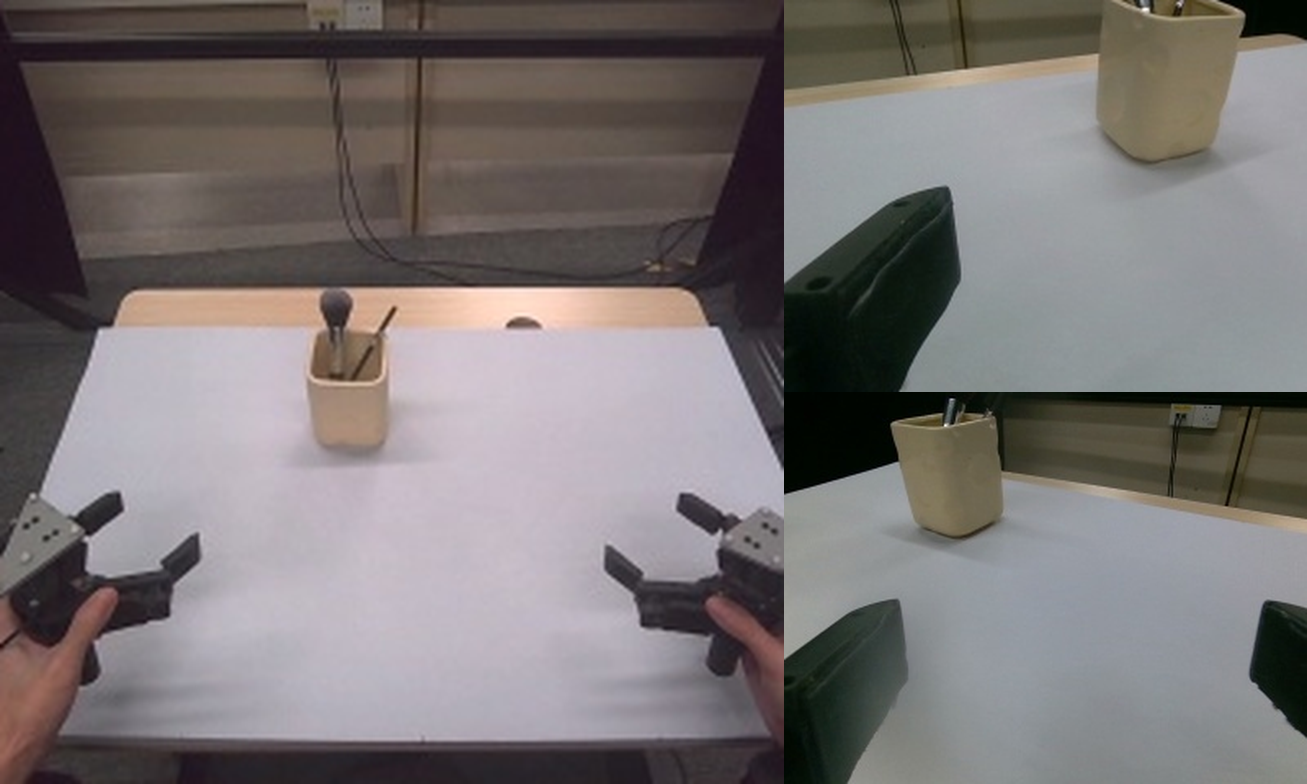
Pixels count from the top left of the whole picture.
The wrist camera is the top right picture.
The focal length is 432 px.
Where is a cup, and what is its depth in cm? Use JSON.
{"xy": [1168, 72], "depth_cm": 28.0}
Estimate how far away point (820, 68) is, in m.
1.248
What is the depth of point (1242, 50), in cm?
63.8
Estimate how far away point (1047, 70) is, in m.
0.525
